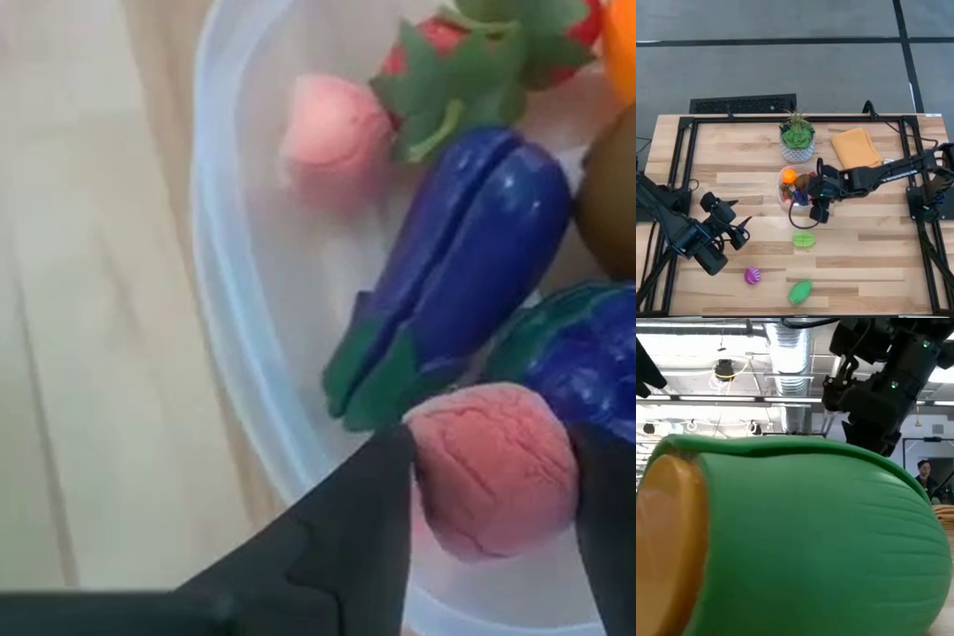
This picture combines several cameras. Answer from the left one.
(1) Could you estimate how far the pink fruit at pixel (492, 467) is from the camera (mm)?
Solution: 93 millimetres
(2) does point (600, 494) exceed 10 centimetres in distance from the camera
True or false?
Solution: False
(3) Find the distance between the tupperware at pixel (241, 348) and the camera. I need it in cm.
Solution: 18.2 centimetres
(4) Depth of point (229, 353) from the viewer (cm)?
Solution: 18.2 centimetres
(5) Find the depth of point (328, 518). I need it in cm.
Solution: 7.2 centimetres
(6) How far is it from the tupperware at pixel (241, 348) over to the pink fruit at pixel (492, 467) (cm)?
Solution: 10.0 centimetres
